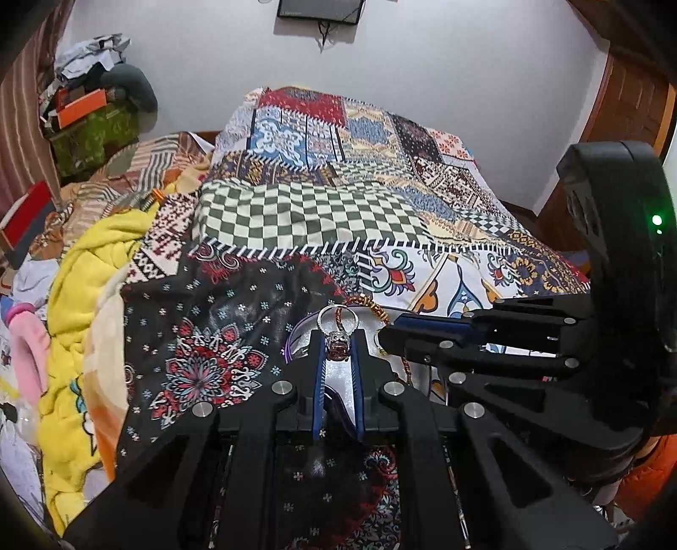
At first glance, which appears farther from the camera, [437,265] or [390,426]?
[437,265]

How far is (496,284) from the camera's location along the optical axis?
259 mm

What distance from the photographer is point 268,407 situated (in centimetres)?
6.9

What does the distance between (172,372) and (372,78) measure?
4.966ft

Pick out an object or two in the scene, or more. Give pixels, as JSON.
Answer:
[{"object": "crumpled yellow blanket", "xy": [89, 262]}, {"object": "dark red stone", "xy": [337, 339]}]

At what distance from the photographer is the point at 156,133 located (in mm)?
1143

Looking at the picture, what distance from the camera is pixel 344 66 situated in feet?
3.466

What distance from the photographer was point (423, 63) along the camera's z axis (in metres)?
1.034

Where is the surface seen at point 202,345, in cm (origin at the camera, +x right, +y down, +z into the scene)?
(-9.6, 5.1, 16.0)

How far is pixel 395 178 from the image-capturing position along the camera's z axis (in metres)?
0.431

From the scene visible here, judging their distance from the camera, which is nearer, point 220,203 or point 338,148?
point 220,203

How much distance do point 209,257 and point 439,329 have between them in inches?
7.21

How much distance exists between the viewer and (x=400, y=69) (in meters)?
1.073

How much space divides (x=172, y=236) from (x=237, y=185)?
0.319ft

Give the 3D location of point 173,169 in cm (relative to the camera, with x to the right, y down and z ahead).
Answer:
(-52.9, -32.8, 65.8)

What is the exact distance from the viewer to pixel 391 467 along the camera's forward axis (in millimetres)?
134

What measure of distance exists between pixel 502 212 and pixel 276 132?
1.908 feet

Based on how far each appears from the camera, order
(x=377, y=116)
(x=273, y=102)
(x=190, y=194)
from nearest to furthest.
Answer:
(x=190, y=194)
(x=273, y=102)
(x=377, y=116)
